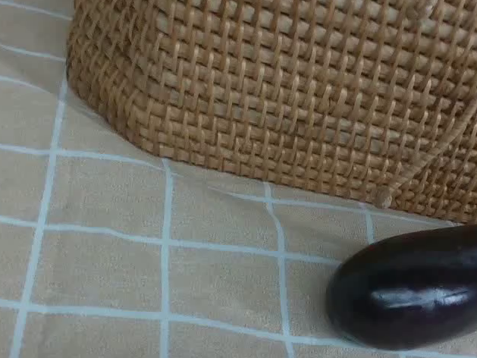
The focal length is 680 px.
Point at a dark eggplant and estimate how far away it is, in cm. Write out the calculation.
Position in the image: (431, 284)
Opposite edges: (444, 228), (470, 332)
Apparent size = sqrt((470 - 444)^2 + (332 - 228)^2) = 107 px
Real size: about 4.4 cm
Distance from the camera = focal length * real size / apparent size = 680 * 4.4 / 107 = 28.0 cm
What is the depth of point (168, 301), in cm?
26.6
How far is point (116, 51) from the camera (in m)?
0.294
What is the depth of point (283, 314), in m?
0.280
